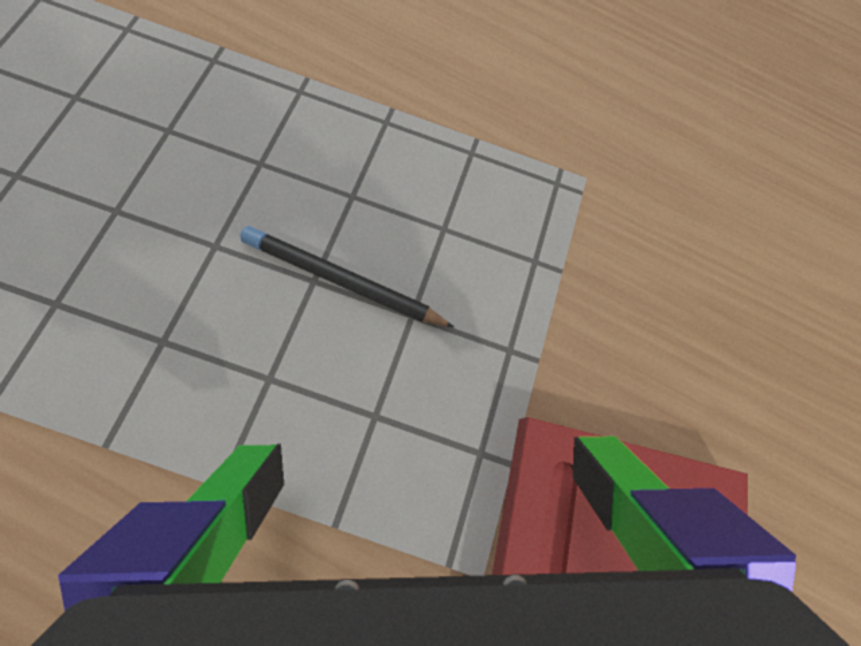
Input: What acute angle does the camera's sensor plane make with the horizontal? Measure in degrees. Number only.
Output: 17
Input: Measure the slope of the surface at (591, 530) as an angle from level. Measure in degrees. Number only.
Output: 0
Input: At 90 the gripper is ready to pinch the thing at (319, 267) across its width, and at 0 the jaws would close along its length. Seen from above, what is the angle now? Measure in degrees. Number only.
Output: 25
